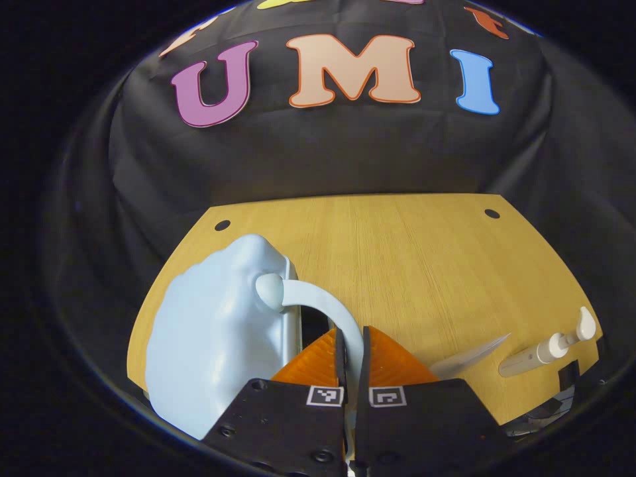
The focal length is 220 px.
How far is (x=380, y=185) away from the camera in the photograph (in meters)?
0.617

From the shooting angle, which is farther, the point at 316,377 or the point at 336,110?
the point at 336,110

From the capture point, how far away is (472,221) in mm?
480

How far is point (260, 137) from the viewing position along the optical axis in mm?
524

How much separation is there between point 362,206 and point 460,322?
17.32 inches

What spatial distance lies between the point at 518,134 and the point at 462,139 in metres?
0.268

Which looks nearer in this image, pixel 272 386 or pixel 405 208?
pixel 272 386

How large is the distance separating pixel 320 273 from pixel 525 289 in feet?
1.488

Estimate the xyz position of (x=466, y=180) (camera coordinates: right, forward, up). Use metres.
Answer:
(0.495, 0.567, 0.234)

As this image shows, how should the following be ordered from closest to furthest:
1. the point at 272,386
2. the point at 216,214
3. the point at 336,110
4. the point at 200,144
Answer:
the point at 272,386 → the point at 336,110 → the point at 200,144 → the point at 216,214

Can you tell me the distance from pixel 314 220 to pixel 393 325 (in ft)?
1.203

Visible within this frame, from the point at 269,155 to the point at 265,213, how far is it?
19.9 cm

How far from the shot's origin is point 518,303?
0.256 metres

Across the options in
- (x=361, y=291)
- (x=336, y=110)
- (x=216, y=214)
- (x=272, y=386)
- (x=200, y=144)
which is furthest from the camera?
(x=216, y=214)

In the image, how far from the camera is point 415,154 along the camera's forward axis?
0.532 m

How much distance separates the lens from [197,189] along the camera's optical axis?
65.1 cm

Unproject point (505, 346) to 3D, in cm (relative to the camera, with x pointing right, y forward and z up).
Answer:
(30.3, 20.4, -21.3)

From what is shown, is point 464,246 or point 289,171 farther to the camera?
point 289,171

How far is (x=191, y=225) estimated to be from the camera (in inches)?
29.75

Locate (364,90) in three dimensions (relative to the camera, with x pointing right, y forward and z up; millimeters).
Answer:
(95, 418, 442)

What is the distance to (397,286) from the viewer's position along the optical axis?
36.6 cm

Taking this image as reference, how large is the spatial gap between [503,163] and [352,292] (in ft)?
2.401

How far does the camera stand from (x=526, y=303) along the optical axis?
248 millimetres
